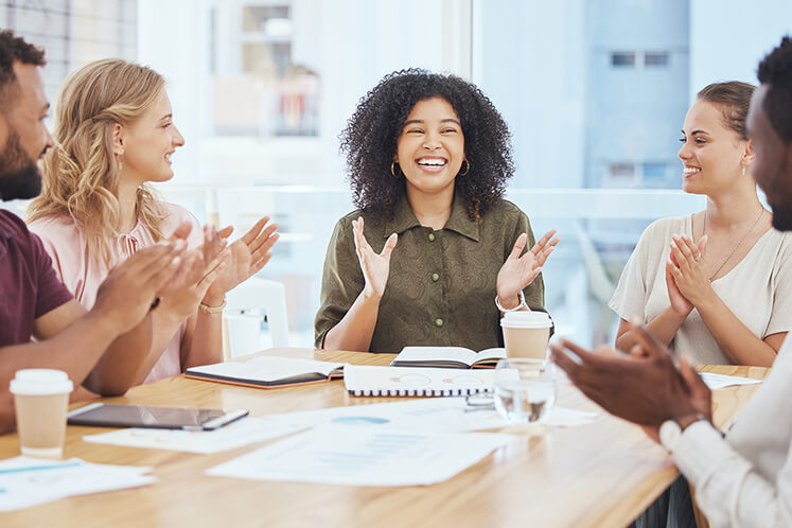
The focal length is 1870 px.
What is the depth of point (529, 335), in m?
3.14
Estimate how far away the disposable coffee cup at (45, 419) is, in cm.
265.9
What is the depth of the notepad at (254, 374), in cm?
320.9
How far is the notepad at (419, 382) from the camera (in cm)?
312.4
